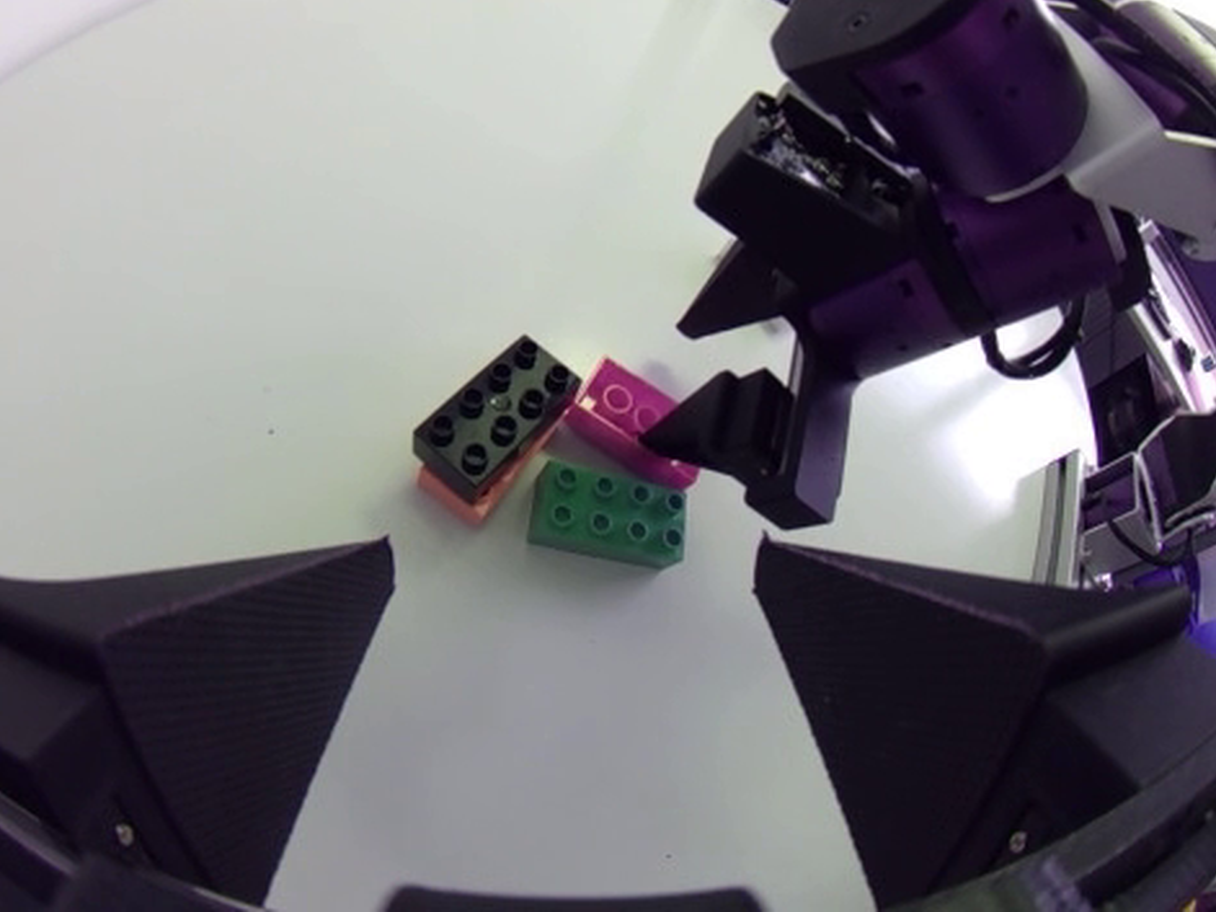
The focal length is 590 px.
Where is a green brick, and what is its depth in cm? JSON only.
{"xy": [610, 515], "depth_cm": 23.5}
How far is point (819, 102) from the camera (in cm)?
12.3
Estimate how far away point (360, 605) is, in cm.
9.5
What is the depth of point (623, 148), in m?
0.380
